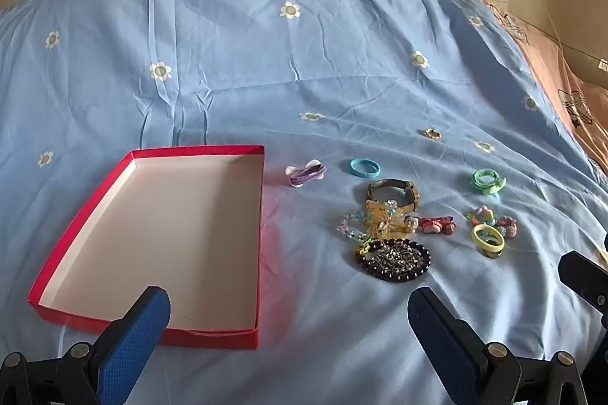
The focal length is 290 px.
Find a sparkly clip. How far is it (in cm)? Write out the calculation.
Pixel: (298, 176)
Edge pixels: (287, 178), (326, 167)
Apparent span = √((326 - 287)² + (178 - 167)²) = 41 px
Actual span ≈ 5.0 cm
Depth = focal length × actual span / apparent span = 290 × 5.0 / 41 = 35.4 cm
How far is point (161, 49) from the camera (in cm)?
48.4
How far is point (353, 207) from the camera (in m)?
0.310
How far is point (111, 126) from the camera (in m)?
0.482
